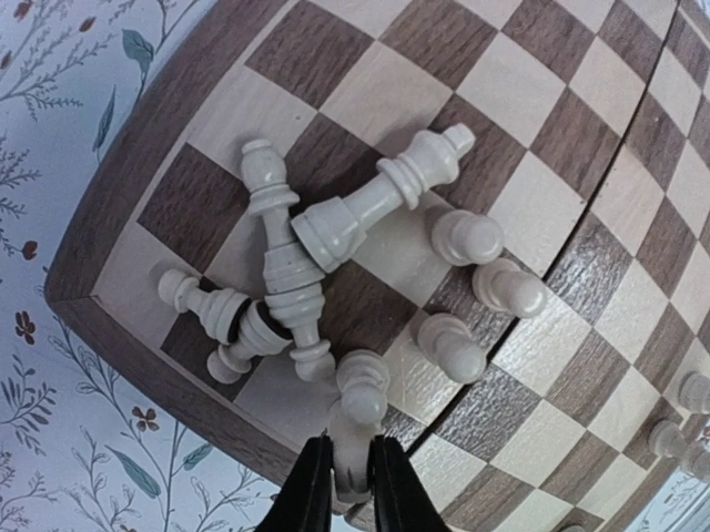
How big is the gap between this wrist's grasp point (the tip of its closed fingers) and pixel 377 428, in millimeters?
11

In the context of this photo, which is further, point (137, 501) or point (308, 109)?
point (137, 501)

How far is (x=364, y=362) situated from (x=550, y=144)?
0.300 ft

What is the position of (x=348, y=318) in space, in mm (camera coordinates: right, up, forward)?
(-1, -17, 112)

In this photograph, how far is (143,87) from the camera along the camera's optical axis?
12.9 cm

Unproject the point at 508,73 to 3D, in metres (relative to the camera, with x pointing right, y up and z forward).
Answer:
(0.051, 0.061, 0.106)

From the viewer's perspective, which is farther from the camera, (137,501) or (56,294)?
(137,501)

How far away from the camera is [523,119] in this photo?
0.108 m

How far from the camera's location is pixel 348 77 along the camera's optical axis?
106 mm

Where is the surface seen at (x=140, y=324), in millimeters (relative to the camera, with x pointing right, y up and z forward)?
(-71, -21, 112)

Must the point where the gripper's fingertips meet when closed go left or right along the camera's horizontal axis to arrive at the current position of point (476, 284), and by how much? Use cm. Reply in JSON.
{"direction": "right", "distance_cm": 3.6}

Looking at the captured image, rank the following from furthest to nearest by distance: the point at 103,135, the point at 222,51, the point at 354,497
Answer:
the point at 103,135, the point at 222,51, the point at 354,497

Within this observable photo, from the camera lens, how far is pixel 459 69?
4.18 inches

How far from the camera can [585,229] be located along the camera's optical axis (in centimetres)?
11.1

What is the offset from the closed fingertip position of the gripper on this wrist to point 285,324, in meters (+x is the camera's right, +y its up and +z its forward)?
(-0.018, 0.035, 0.006)

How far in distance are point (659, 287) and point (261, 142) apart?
15.1cm

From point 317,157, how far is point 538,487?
0.483 ft

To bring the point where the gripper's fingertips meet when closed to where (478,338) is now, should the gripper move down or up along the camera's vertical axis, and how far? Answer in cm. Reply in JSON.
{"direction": "up", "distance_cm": 2.7}

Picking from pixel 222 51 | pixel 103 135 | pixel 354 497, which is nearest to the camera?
pixel 354 497

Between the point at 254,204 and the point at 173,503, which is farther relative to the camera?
the point at 173,503

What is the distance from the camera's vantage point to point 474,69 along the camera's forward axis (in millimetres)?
106

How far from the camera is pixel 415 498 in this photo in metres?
0.062

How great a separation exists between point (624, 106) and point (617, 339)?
87mm

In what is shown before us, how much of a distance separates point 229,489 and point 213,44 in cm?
18.0

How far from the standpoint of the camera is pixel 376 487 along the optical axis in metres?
0.068

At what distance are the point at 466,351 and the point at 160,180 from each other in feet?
0.338

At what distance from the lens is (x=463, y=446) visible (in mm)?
116
